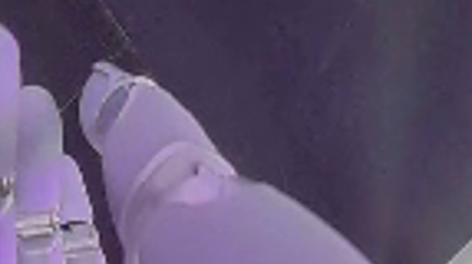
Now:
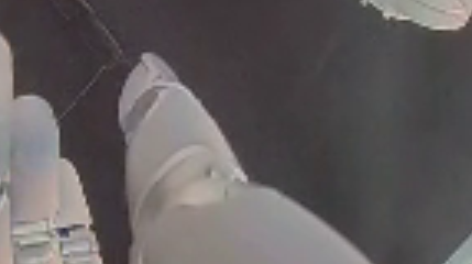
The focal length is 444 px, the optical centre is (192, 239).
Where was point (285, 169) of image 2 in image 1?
[286, 165]
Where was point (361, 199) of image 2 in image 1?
[365, 197]
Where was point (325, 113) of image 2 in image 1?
[331, 109]
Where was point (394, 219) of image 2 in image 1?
[398, 218]
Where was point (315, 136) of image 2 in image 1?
[320, 132]
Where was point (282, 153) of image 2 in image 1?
[285, 148]
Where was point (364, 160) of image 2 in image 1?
[369, 157]
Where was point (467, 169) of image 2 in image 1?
[471, 171]
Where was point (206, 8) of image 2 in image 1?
[214, 0]
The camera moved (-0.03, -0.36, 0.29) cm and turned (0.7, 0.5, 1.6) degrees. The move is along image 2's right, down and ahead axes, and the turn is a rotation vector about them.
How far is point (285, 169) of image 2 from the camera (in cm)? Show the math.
Match in image 1: (286, 165)
Lens distortion: too large to triangulate
Estimated depth ≈ 113.0 cm
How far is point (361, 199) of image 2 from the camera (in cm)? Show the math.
Match in image 1: (365, 197)
Lens distortion: too large to triangulate
Estimated depth ≈ 115.0 cm
